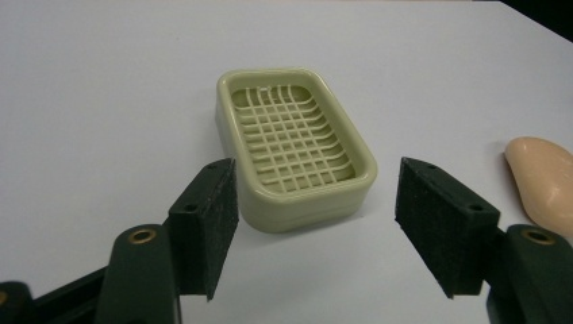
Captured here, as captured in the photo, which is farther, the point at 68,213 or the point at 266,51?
the point at 266,51

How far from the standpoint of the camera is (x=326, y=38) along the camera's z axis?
34.6cm

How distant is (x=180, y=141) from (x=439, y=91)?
0.267 meters

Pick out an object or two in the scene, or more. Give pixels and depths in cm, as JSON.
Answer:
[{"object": "soap", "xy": [543, 178], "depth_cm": 21.5}, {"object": "dish", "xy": [295, 146], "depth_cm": 20.7}]

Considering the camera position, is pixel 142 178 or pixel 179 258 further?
pixel 142 178

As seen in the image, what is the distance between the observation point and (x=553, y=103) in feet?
1.096

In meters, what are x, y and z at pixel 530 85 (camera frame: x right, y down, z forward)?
(0.296, -0.093, 0.354)

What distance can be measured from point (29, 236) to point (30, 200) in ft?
0.079

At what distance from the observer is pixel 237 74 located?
0.728ft

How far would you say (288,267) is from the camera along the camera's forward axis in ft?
0.537

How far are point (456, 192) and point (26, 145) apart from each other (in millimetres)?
241

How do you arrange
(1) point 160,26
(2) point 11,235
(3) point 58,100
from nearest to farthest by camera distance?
1. (2) point 11,235
2. (3) point 58,100
3. (1) point 160,26

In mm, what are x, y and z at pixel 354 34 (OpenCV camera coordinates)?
(85, -161, 367)

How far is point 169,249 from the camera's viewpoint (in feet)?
0.208

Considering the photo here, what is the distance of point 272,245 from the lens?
171 mm

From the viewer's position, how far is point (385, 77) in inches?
12.27

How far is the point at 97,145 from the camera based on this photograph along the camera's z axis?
197 mm

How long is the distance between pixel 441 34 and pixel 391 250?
1.183ft
